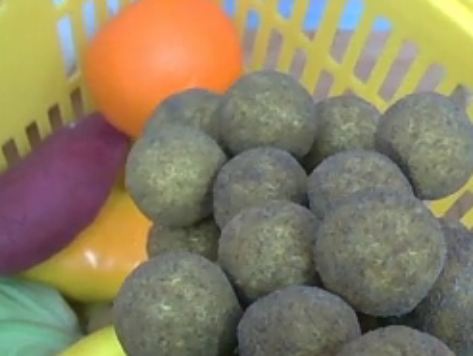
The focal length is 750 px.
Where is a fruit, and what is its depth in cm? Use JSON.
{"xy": [172, 43], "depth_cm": 34.2}
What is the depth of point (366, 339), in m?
0.109
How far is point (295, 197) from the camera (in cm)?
14.2
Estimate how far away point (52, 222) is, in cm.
36.2
